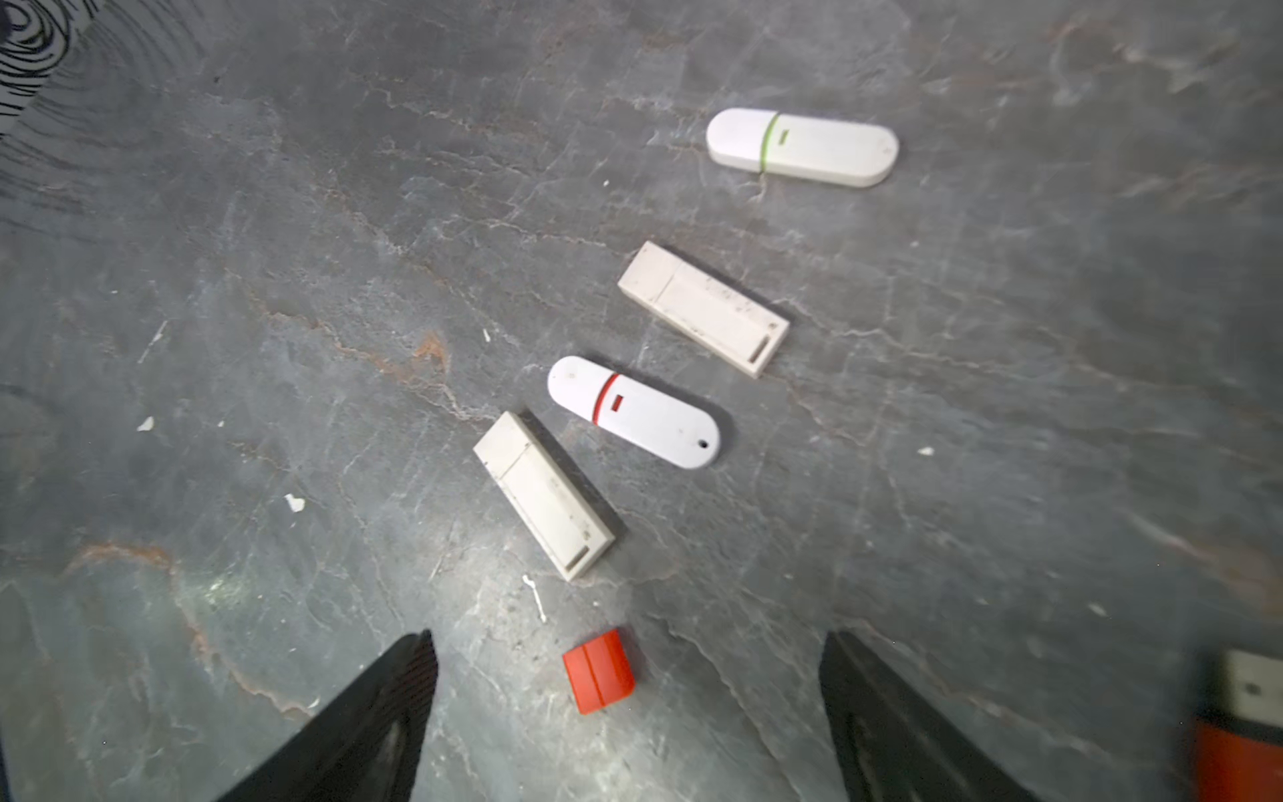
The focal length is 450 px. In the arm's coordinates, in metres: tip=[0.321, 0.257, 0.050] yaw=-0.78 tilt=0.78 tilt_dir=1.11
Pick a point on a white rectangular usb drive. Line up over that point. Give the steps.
White rectangular usb drive: at (550, 505)
Spot straight below the gripper: (672, 620)
Gap right in the image: about -0.037 m
Gap up in the image: about 0.031 m
Image right, in the arm's axes = (cos(yaw), sin(yaw)) = (cos(-0.78), sin(-0.78)) = (0.711, -0.703)
Image up, in the arm's axes = (-sin(yaw), cos(yaw)) = (0.703, 0.711)
Move = gap right * image right + gap up * image up = -0.037 * (0.711, -0.703) + 0.031 * (0.703, 0.711) = (-0.005, 0.048) m
New position = tip + move = (0.321, 0.257) + (-0.005, 0.048) = (0.316, 0.305) m
Length of the move = sqrt((-0.005)^2 + 0.048^2) = 0.048 m
Lined up already (within 0.02 m)? 0.048 >= 0.02, so no
